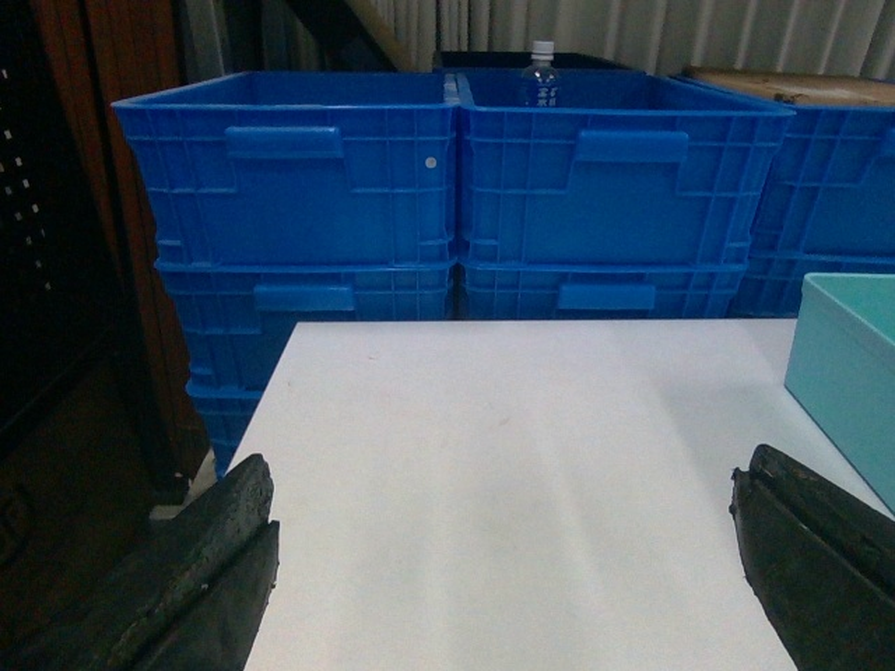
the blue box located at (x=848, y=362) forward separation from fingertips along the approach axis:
27 cm
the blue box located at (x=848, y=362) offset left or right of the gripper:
28 cm to the right
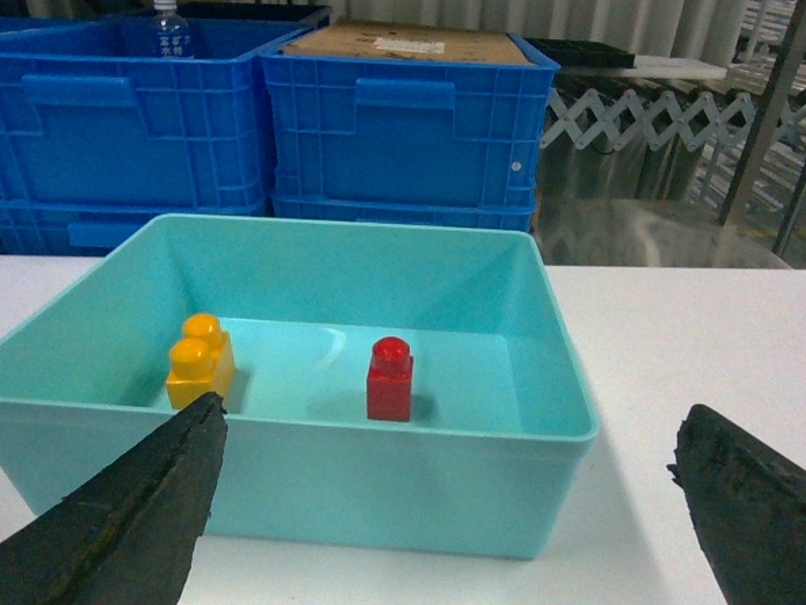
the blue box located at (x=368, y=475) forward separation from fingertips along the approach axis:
10 cm
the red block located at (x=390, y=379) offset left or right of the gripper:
2 cm to the left
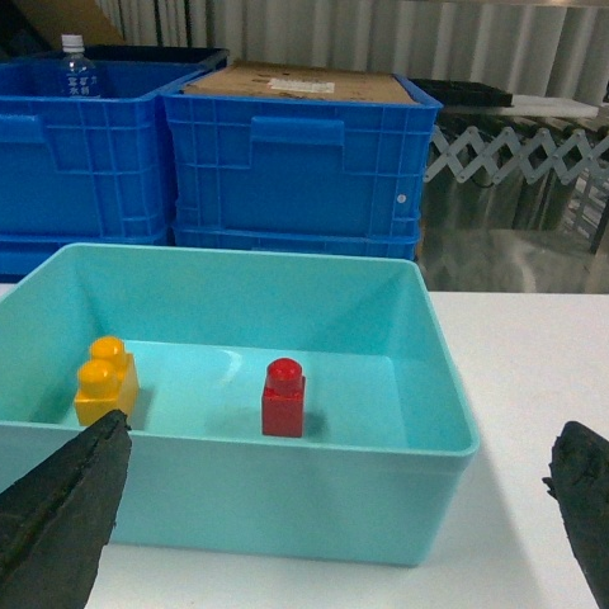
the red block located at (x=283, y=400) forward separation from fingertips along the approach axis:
21 cm
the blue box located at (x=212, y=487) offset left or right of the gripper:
5 cm to the left
